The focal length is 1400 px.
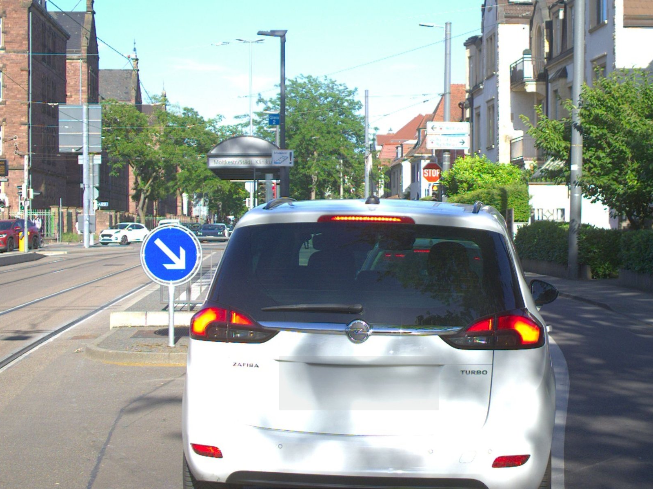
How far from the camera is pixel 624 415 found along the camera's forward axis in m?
11.5

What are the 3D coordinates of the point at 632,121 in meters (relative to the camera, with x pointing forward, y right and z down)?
(34.33, 7.54, -3.01)

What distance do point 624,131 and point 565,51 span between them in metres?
27.8

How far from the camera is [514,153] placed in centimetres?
6675

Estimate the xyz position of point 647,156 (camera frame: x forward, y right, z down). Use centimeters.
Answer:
(3080, 710, -193)

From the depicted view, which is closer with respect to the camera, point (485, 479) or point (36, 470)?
point (485, 479)

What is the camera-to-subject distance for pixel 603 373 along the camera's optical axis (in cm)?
1444

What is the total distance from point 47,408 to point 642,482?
5061 mm

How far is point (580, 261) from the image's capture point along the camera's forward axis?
36061 mm

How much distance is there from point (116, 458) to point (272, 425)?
294 centimetres

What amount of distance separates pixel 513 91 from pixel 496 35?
17.8 feet

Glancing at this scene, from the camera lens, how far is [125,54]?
34773 millimetres

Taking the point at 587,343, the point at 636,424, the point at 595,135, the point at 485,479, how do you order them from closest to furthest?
the point at 485,479 < the point at 636,424 < the point at 587,343 < the point at 595,135

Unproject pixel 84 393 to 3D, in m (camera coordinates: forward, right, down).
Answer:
(12.32, -2.13, 1.30)

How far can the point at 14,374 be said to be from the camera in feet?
45.8

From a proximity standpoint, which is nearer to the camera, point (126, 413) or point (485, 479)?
point (485, 479)

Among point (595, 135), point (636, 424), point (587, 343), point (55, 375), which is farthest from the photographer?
point (595, 135)

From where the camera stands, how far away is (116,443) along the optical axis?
31.3ft

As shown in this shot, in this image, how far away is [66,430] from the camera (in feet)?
33.4

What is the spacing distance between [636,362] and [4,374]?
6.91 meters

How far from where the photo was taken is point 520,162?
66.8 m

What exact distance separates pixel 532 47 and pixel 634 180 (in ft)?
99.5

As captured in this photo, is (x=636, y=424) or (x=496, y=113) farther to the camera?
(x=496, y=113)
